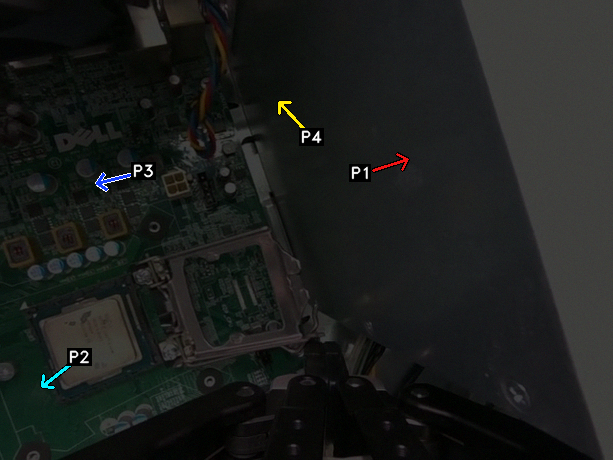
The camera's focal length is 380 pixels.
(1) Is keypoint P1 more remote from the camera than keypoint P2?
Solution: no
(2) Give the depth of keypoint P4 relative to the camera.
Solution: ~5.2 inches
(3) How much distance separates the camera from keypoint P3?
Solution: ~6.5 inches
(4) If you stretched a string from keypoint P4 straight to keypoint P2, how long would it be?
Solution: ~6.0 inches
